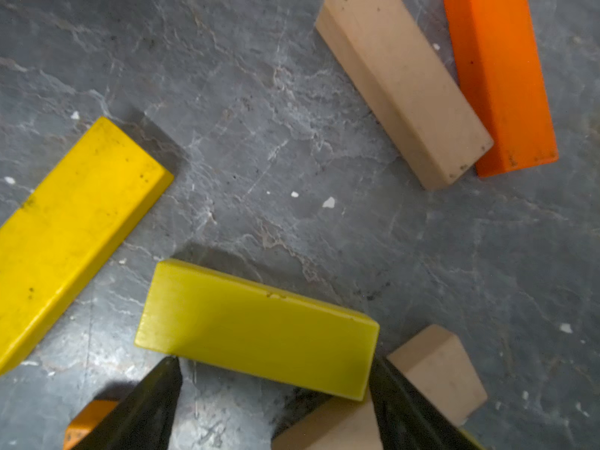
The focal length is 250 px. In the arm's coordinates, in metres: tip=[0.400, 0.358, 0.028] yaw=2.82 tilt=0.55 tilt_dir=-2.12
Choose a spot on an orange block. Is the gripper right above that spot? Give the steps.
Orange block: pixel (501, 85)
Going straight down, the gripper lands at: (281, 369)
Gap right in the picture ≈ 0.095 m
Gap up in the picture ≈ 0.108 m
Picture right, in the arm's axes = (cos(yaw), sin(yaw)) = (cos(2.82), sin(2.82)) = (-0.949, 0.316)
Picture up, in the arm's axes = (-sin(yaw), cos(yaw)) = (-0.316, -0.949)
Move = gap right × picture right + gap up × picture up = 0.095 × (-0.949, 0.316) + 0.108 × (-0.316, -0.949) = (-0.124, -0.072) m
Target = tip + move = (0.400, 0.358) + (-0.124, -0.072) = (0.276, 0.286) m
Distance to move = √((-0.124)² + (-0.072)²) = 0.143 m
Lined up (within 0.02 m)? 0.143 ≥ 0.02, so no
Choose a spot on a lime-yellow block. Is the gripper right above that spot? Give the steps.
Lime-yellow block: pixel (256, 331)
Going straight down, the gripper lands at: (281, 369)
Gap right in the picture ≈ -0.010 m
Gap up in the picture ≈ 0.014 m
Picture right, in the arm's axes = (cos(yaw), sin(yaw)) = (cos(2.82), sin(2.82)) = (-0.949, 0.316)
Picture up, in the arm's axes = (-sin(yaw), cos(yaw)) = (-0.316, -0.949)
Move = gap right × picture right + gap up × picture up = -0.010 × (-0.949, 0.316) + 0.014 × (-0.316, -0.949) = (0.005, -0.016) m
Target = tip + move = (0.400, 0.358) + (0.005, -0.016) = (0.405, 0.342) m
Distance to move = √(0.005² + (-0.016)²) = 0.017 m
Lined up (within 0.02 m)? 0.017 < 0.02, so yes
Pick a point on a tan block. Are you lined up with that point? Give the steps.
Tan block: pixel (439, 362)
Going straight down, the gripper lands at: (281, 369)
Gap right in the picture ≈ 0.065 m
Gap up in the picture ≈ 0.000 m
Picture right, in the arm's axes = (cos(yaw), sin(yaw)) = (cos(2.82), sin(2.82)) = (-0.949, 0.316)
Picture up, in the arm's axes = (-sin(yaw), cos(yaw)) = (-0.316, -0.949)
Move = gap right × picture right + gap up × picture up = 0.065 × (-0.949, 0.316) + 0.000 × (-0.316, -0.949) = (-0.062, 0.021) m
Target = tip + move = (0.400, 0.358) + (-0.062, 0.021) = (0.338, 0.379) m
Distance to move = √((-0.062)² + 0.021²) = 0.065 m
Lined up (within 0.02 m)? 0.065 ≥ 0.02, so no
